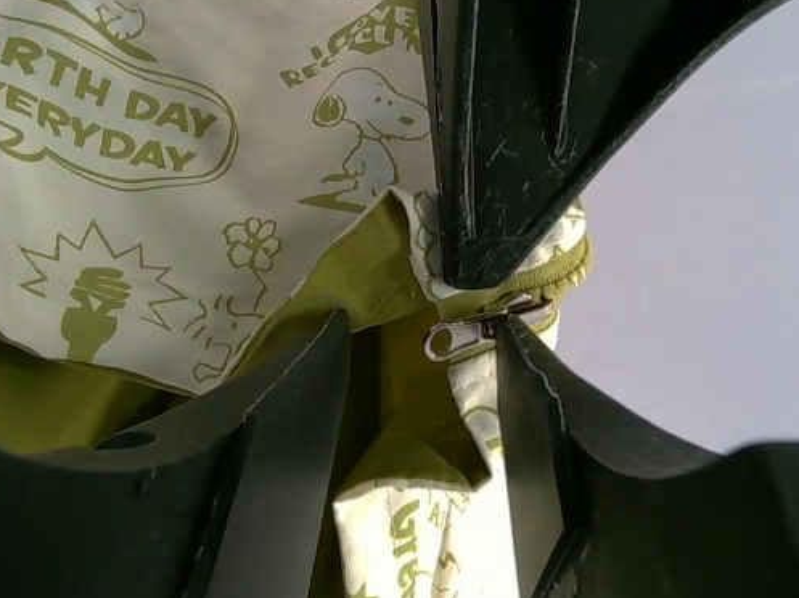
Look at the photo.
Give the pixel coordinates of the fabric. column 126, row 105
